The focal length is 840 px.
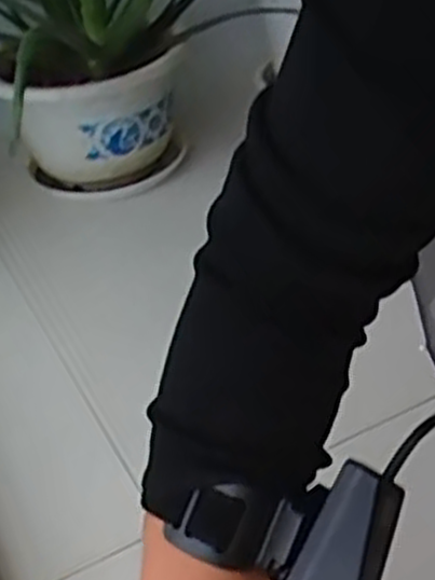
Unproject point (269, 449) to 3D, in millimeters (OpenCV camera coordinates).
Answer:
(21, 64, 342)

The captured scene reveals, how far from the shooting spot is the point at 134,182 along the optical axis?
0.861 meters

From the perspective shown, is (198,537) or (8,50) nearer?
(198,537)

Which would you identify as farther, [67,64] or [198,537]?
[67,64]

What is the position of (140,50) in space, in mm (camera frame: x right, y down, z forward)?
(-74, -231, 800)

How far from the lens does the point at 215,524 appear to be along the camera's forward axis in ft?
1.102

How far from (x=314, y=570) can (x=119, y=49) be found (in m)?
0.564

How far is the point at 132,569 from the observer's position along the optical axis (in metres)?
0.536

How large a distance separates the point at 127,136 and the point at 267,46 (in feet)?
0.864

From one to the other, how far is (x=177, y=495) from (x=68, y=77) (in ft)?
1.807

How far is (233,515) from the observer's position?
33.5 cm

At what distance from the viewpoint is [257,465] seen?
33.9cm

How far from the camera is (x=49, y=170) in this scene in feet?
2.816

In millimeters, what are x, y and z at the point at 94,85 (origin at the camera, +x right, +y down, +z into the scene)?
(-113, -188, 765)

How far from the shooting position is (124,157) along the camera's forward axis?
0.833 m

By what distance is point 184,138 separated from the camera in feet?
2.873

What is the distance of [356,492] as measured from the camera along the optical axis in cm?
33.9

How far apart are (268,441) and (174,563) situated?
63 mm

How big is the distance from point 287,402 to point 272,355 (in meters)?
0.022

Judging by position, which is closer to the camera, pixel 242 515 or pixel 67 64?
pixel 242 515

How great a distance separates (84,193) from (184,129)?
0.405 feet
